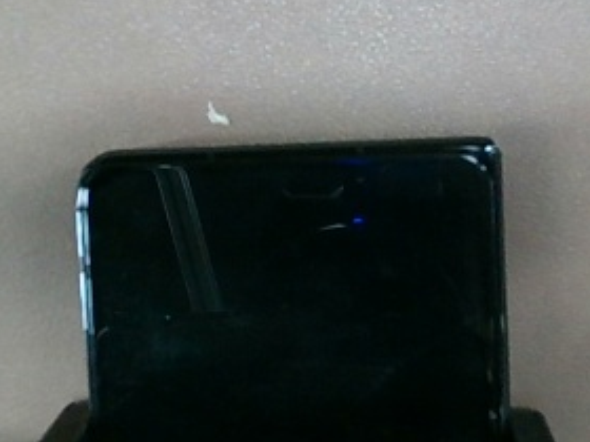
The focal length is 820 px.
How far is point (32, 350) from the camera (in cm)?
14.7
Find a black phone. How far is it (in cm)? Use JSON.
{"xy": [296, 302], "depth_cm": 13.4}
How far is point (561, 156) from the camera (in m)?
0.14
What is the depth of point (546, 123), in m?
0.14
